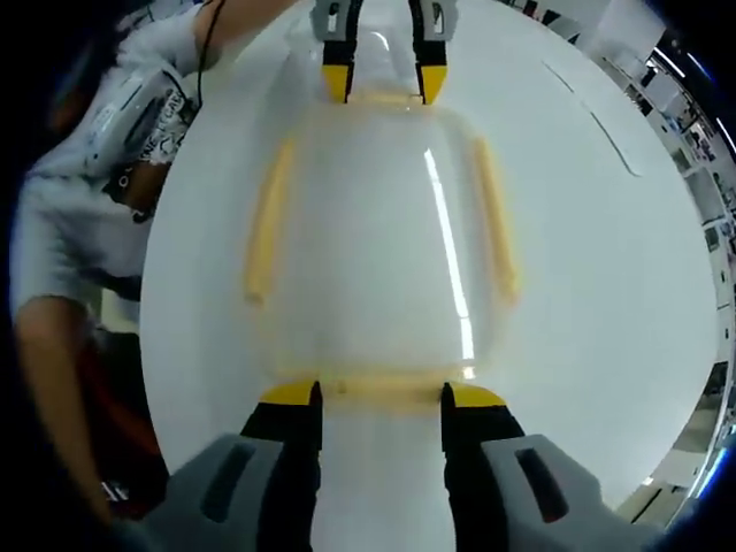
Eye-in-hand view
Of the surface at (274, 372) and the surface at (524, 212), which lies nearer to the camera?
surface at (274, 372)
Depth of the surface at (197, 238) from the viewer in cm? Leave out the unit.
13.7
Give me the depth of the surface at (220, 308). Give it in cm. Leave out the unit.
12.6
